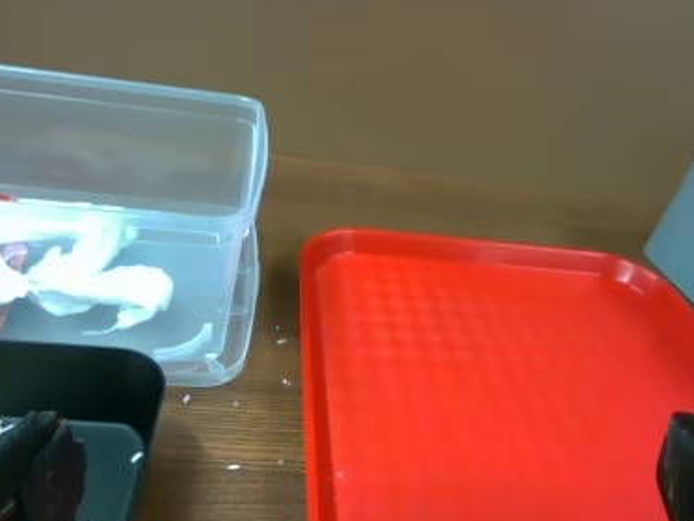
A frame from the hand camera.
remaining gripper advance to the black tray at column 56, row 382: 149 mm
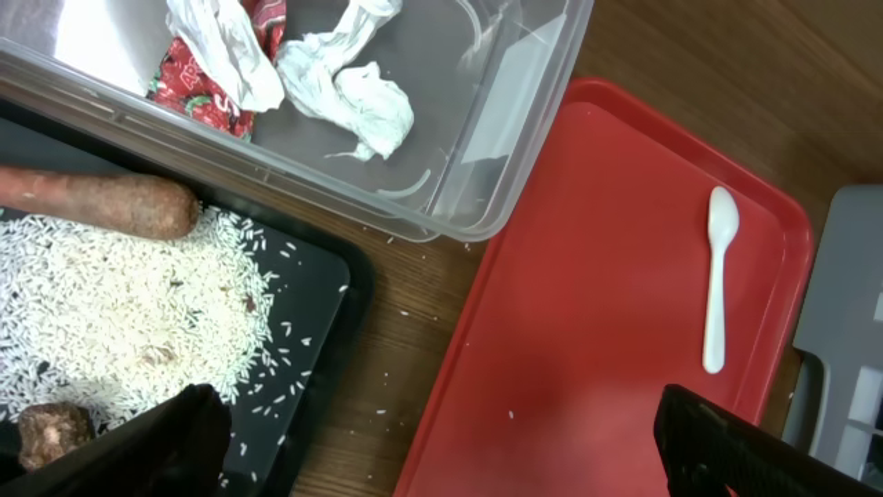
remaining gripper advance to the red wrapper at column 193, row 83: 190 mm
